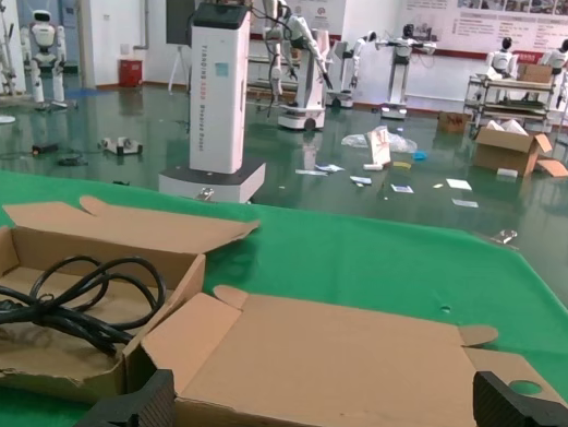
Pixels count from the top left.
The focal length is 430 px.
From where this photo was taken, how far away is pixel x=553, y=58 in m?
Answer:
5.92
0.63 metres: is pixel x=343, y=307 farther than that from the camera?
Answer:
No.
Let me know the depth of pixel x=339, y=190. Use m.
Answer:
3.46
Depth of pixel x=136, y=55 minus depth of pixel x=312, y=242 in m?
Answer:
6.33
